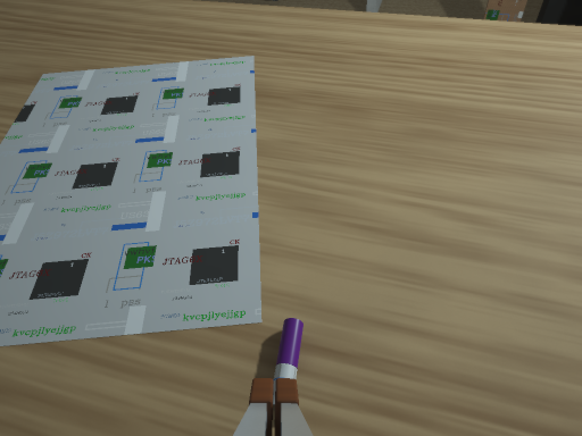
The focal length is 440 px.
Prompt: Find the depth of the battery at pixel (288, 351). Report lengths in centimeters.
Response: 21.2

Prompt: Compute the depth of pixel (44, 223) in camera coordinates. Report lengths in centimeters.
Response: 29.4

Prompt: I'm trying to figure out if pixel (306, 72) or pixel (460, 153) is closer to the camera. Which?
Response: pixel (460, 153)

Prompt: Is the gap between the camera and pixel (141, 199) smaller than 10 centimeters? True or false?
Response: false

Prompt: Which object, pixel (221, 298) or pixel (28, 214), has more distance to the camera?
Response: pixel (28, 214)

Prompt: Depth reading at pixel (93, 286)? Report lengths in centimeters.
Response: 25.7

